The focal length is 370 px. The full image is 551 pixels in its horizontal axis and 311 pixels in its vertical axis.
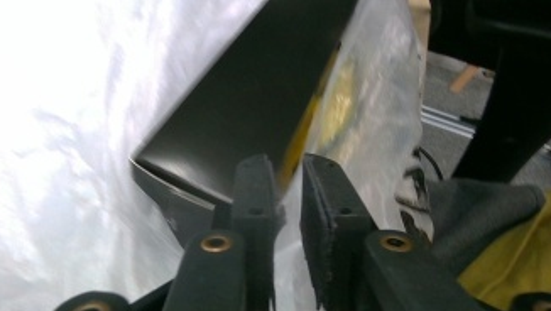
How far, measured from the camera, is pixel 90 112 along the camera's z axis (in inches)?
7.70

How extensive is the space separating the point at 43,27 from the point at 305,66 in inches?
6.83

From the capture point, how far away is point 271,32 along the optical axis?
19.1cm

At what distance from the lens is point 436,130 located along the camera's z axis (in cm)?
129.2

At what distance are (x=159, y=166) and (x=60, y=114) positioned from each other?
103 millimetres

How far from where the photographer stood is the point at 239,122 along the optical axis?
0.490 ft

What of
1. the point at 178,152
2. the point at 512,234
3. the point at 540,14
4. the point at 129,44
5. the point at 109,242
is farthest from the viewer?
the point at 540,14

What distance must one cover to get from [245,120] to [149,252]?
2.87 inches

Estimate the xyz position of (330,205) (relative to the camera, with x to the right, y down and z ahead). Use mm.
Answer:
(12, 11, 80)

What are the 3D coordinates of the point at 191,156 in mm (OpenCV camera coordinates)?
(-31, 0, 134)

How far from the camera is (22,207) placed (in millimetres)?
157

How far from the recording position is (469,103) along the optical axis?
142.0 centimetres

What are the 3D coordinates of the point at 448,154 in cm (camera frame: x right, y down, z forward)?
(56.2, -0.2, 123.4)

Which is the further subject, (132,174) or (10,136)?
(10,136)

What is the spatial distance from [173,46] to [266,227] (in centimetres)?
19.3

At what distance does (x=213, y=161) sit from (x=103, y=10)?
183mm

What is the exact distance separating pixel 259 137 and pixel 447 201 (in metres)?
0.242

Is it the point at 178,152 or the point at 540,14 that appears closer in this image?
the point at 178,152

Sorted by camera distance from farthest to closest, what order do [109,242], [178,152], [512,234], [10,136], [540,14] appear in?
[540,14] → [512,234] → [10,136] → [109,242] → [178,152]

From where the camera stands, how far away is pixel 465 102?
1426 mm

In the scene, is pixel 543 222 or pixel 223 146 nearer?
pixel 223 146

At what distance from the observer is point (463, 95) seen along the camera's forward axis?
1.448 metres

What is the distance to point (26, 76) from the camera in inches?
8.02
